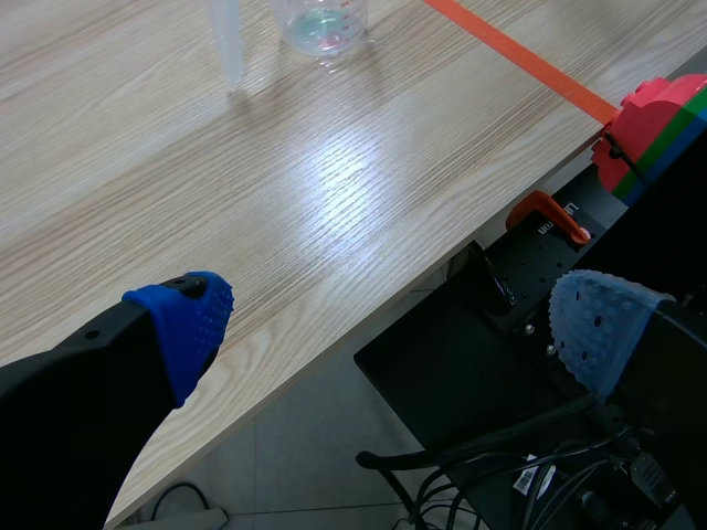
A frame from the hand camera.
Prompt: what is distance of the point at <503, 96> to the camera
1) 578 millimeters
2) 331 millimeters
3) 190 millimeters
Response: 2

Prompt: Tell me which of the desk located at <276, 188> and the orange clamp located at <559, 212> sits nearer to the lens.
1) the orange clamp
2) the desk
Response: 2

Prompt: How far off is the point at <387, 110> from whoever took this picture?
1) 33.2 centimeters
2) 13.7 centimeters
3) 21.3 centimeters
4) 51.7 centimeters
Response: 1

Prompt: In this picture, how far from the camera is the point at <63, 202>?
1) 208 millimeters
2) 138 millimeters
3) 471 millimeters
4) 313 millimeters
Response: 4

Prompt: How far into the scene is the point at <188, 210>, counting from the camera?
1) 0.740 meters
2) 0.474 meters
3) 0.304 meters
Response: 3

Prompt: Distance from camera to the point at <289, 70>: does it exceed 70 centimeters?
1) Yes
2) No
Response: 2

